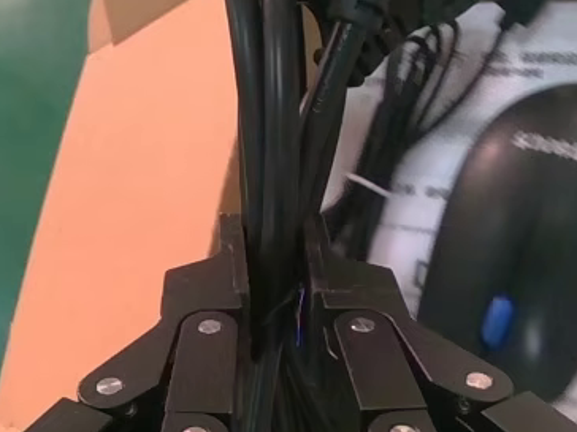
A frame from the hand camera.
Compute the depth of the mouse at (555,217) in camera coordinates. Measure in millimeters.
224
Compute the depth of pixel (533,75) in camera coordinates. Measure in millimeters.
257
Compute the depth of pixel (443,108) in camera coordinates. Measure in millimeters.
270
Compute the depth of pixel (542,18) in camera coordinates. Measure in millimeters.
262
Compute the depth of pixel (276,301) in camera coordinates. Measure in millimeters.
153
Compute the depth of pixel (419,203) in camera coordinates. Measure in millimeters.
263
